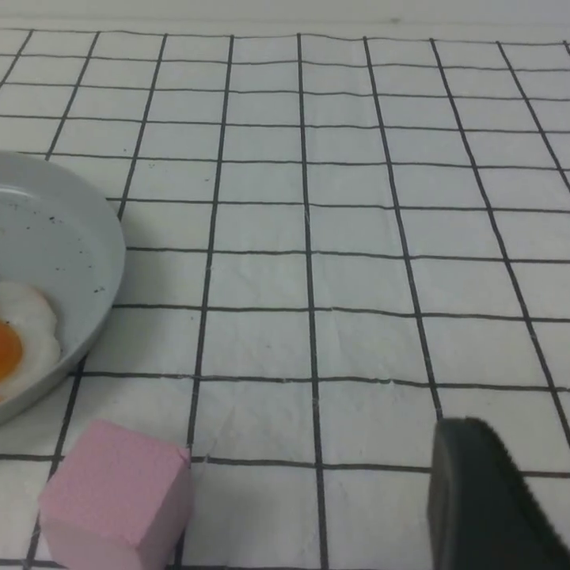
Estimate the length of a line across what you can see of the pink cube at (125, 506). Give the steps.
Actual span ≈ 4.6 cm
Edge pixels: (48, 482), (184, 526)
Apparent span = √((184 - 48)² + (526 - 482)²) = 143 px
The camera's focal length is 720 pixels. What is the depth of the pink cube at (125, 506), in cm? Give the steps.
Depth = focal length × actual span / apparent span = 720 × 4.6 / 143 = 23.2 cm
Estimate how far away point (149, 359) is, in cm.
29.6
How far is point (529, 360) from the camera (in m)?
0.30
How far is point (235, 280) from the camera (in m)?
0.33
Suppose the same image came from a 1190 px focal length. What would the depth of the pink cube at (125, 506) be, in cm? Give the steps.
Depth = focal length × actual span / apparent span = 1190 × 4.6 / 143 = 38.3 cm
